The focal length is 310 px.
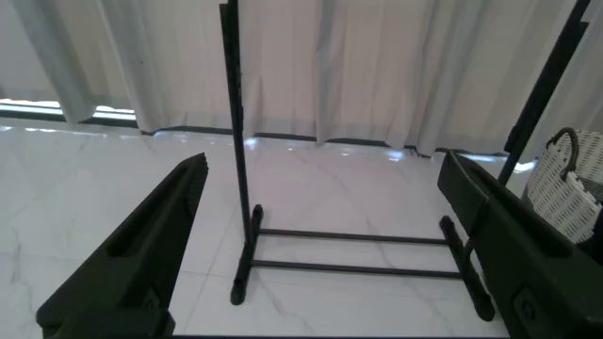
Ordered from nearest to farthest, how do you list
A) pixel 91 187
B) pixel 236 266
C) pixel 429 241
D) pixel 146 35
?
pixel 236 266 < pixel 429 241 < pixel 91 187 < pixel 146 35

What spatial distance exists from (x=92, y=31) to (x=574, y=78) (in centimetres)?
227.8

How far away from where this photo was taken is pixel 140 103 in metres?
1.573

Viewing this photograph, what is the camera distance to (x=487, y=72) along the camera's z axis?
4.563ft

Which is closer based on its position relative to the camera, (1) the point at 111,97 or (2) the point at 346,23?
(2) the point at 346,23

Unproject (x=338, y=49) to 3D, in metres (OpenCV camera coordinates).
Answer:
(0.183, -0.580, 1.441)

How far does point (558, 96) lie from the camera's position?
1406 millimetres

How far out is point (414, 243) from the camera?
1090 mm

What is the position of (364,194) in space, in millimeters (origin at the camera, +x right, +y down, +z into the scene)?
(277, 99, 1320)

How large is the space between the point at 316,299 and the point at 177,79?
1.302 metres

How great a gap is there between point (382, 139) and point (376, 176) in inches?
11.48

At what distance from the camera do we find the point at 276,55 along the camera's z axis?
1479 millimetres

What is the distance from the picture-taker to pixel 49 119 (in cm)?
174.1

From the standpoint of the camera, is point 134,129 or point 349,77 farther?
point 134,129

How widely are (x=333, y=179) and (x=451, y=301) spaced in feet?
2.239

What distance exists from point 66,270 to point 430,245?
1.199 meters

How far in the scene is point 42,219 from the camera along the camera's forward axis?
1.119 metres

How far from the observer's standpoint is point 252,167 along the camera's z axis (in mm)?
1463

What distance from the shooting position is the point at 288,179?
139.3 cm

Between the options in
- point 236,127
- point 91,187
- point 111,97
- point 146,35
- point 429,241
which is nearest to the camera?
point 236,127

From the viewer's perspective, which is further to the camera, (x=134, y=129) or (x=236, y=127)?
(x=134, y=129)

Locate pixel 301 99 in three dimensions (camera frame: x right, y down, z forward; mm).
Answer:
(10, -377, 1592)

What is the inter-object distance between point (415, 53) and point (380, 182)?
24.11 inches
